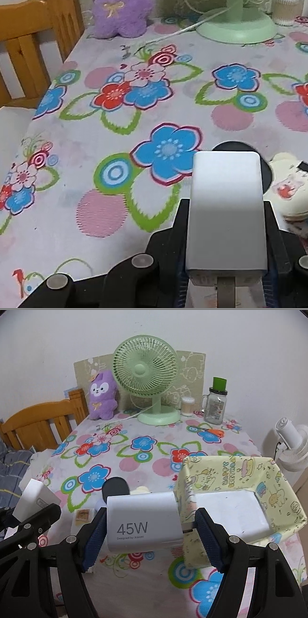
Can you tell how far the white power bank at 225,208 is from the camera in centimetres? Answer: 9.0
Which of the flowered tablecloth at 145,99 or the spot at 161,274 is the shorter distance from the camera? Answer: spot at 161,274
From this vantage point, how far off is the spot at 242,94 in centimetres? Answer: 37.9
